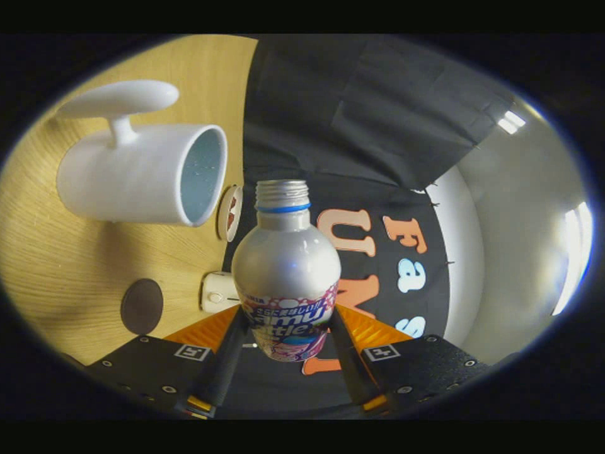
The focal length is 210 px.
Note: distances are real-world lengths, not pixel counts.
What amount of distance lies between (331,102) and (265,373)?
1.239 metres

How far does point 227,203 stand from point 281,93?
1.680 ft

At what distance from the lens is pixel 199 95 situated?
226 millimetres

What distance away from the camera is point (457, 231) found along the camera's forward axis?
1.276m

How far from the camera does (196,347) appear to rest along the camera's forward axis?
2.79 inches

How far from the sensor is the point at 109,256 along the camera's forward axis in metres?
0.126

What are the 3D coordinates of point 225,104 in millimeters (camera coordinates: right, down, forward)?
(-164, -321, 362)

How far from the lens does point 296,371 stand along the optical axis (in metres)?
0.636

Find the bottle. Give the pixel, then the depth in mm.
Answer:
(285, 264), 97 mm

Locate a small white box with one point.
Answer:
(219, 292)

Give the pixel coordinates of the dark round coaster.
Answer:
[142, 306]

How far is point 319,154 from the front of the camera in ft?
2.933

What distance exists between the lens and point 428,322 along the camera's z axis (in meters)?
0.821

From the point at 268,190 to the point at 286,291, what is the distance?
5.7cm

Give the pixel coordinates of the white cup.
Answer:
(142, 173)

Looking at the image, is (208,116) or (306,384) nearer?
(208,116)

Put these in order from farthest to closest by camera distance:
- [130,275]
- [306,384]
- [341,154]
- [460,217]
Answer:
[460,217]
[341,154]
[306,384]
[130,275]

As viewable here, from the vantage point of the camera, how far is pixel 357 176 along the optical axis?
1.046 m

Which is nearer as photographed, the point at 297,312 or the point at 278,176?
the point at 297,312

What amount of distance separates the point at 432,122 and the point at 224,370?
1.095 metres

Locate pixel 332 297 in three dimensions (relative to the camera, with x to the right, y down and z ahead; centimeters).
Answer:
(1.8, 4.8, 11.5)
